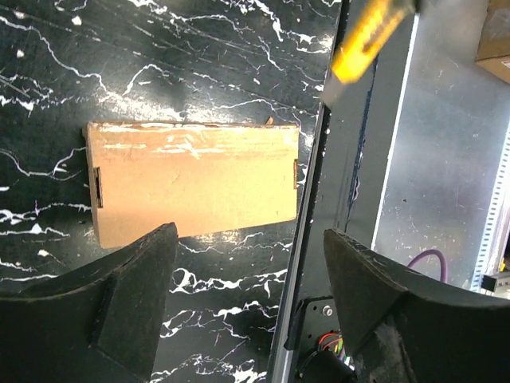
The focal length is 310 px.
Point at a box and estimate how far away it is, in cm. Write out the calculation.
Location: (208, 179)
Edges: (190, 235), (191, 124)
Apparent span = √((191 − 190)² + (235 − 124)²) = 111 px
Physical span ≈ 9.2 cm
Depth = focal length × physical span ÷ apparent span = 310 × 9.2 ÷ 111 = 25.7 cm
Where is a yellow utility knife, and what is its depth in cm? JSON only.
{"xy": [381, 17], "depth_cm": 14.3}
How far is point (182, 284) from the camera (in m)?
0.32
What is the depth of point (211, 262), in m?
0.34
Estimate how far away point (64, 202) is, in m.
0.26
